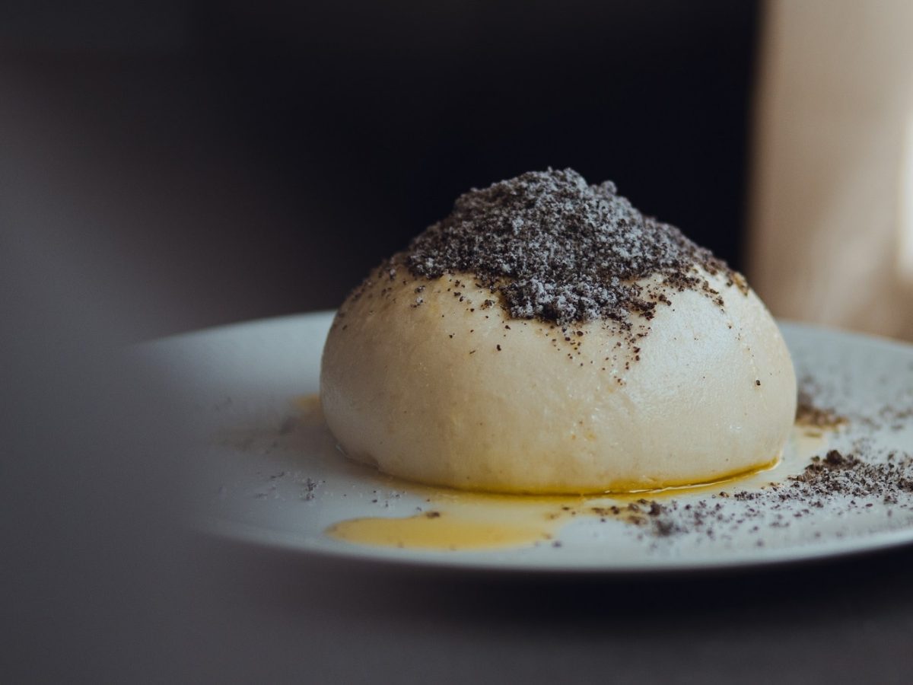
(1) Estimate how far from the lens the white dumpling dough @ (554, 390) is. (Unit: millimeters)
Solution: 345 millimeters
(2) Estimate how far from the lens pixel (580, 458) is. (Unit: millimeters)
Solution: 345 millimeters
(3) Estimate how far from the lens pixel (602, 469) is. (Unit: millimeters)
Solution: 347 millimeters
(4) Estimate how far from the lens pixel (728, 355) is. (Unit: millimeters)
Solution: 364 millimeters
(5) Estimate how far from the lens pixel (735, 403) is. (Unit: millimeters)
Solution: 361 millimeters
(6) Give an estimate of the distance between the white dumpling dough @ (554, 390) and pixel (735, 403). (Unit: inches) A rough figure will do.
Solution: 2 inches
